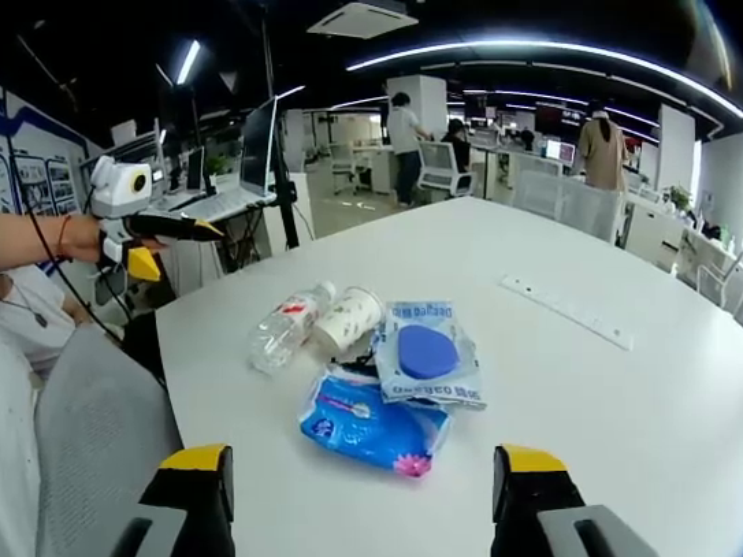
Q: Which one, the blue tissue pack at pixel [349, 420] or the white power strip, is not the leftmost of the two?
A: The white power strip.
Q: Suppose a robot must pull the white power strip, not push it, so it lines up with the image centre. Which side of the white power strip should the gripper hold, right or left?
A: Left.
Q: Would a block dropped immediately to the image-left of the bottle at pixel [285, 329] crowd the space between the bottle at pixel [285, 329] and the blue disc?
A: No.
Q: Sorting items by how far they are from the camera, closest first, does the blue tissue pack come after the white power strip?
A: No.
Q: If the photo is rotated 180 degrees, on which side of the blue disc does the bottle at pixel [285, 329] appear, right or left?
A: Right.
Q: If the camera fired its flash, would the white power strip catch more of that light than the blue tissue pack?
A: No.
